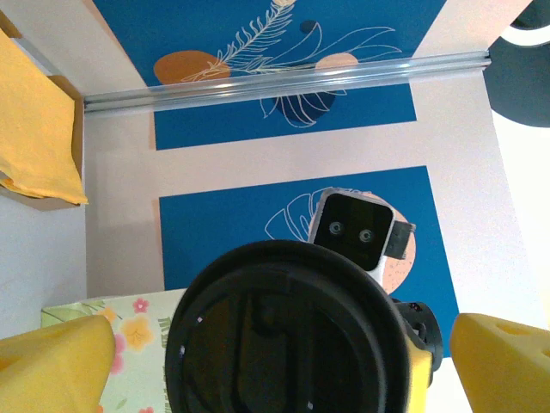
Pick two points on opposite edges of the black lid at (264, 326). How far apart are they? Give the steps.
Real size ≈ 7.6 cm
Edges: (171, 326), (403, 326)
Size in the image = 403 − 171 = 232 px
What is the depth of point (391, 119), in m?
0.801
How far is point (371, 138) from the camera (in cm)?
79.1
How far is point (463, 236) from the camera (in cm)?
75.2
